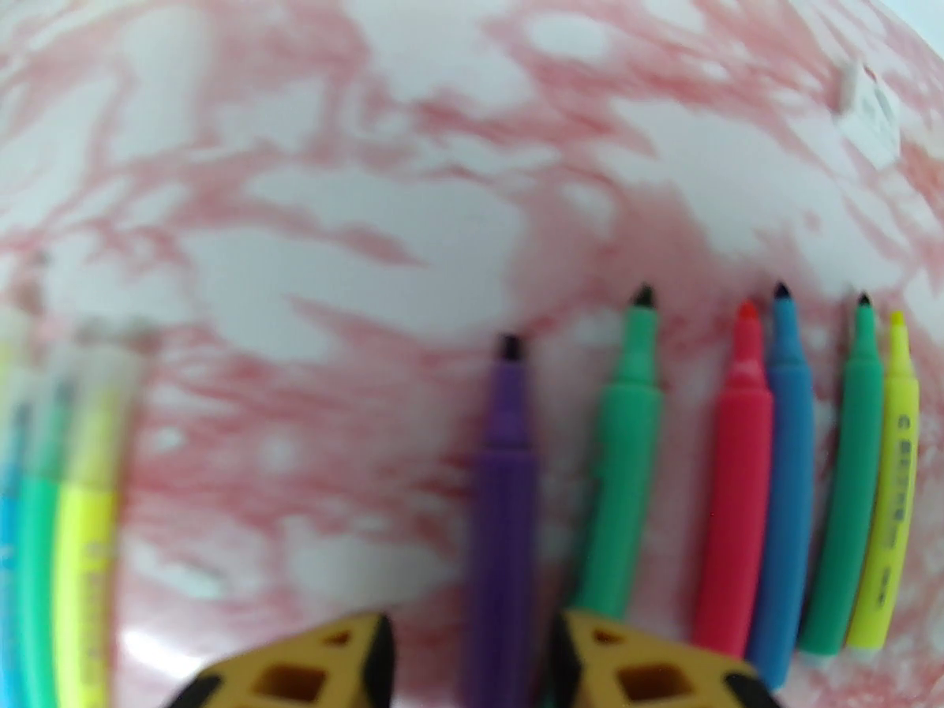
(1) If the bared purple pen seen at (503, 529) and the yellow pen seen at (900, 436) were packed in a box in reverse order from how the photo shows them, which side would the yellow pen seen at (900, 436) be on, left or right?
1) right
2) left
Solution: 2
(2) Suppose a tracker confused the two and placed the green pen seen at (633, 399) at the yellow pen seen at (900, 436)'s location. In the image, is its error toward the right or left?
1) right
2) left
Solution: 1
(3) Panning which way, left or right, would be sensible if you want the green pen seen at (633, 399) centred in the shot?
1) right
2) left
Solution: 1
